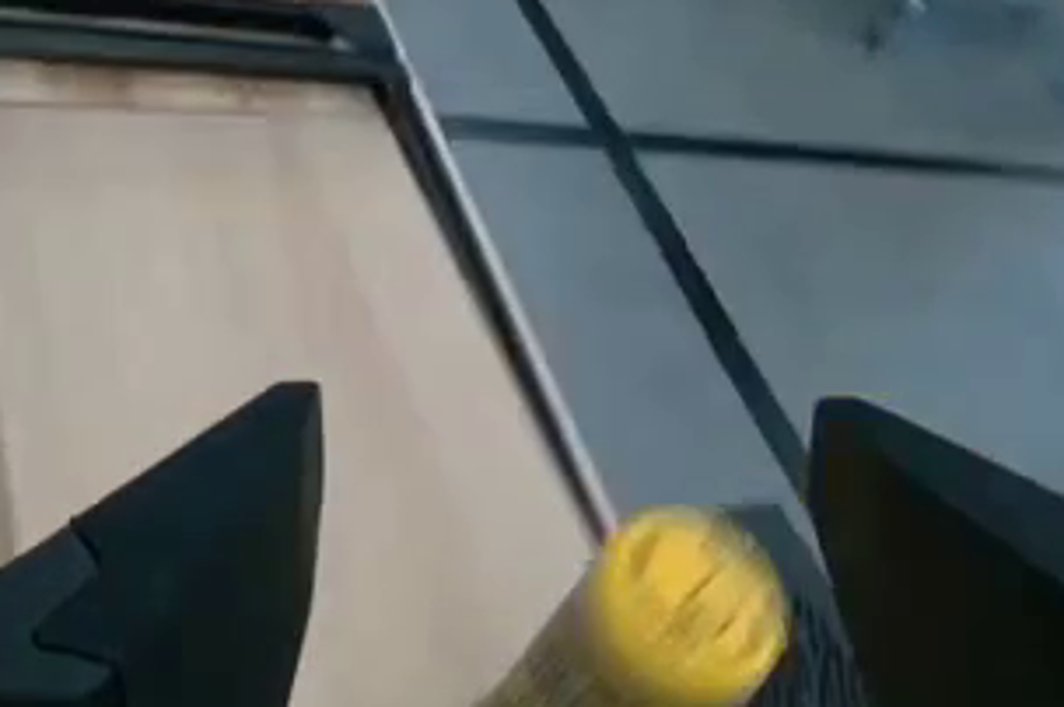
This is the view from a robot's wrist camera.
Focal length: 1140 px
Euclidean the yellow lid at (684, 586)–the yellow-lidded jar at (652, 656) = 2.1 cm
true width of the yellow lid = 4.6 cm
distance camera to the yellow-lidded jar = 26.6 cm
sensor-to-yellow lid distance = 27.9 cm
